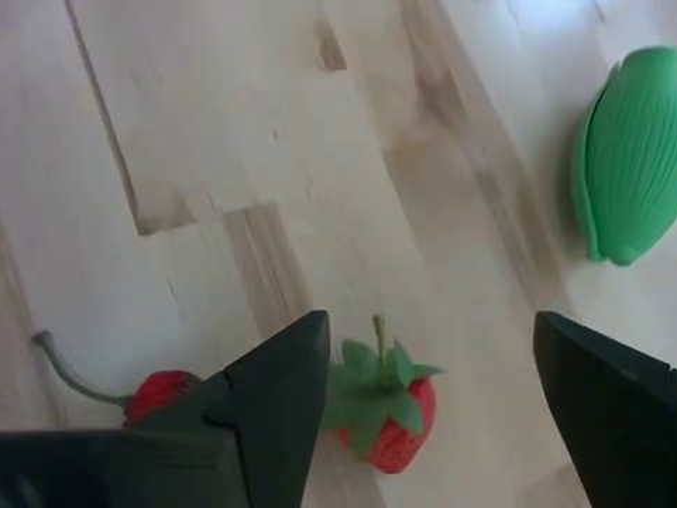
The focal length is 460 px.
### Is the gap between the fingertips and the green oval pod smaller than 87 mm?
no

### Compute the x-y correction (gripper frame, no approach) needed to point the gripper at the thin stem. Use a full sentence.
The end effector points straight at the thin stem after shifting 104 mm left and 25 mm down.

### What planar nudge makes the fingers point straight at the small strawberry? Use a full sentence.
For the TCP to aim directly at the small strawberry, the required in-plane correction is 14 mm left and 29 mm down.

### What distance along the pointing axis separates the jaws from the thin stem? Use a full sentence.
In the pointing direction, the distance still to close between the jaws and the thin stem is 14 mm.

